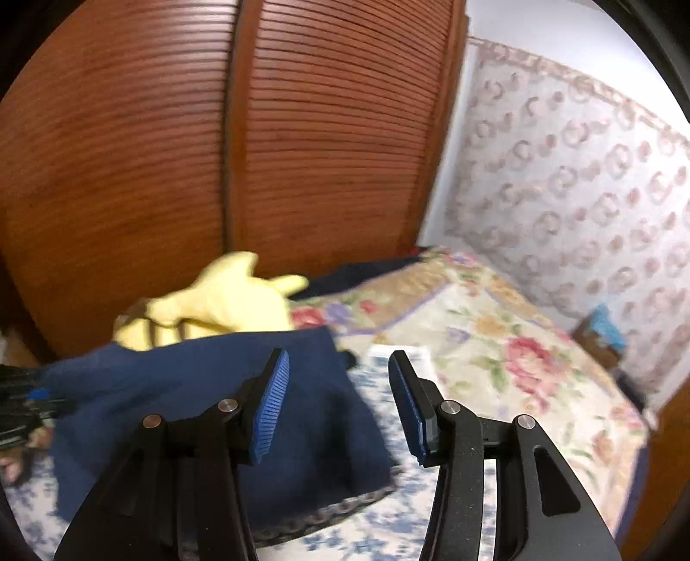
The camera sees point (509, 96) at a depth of 1107 mm.
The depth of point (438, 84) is 683 mm.
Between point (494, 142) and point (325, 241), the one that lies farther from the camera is point (494, 142).
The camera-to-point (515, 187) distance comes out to 1348 mm.
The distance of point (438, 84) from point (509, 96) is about 1010 mm.
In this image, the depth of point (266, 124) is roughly 504 mm.
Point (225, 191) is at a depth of 560 mm.
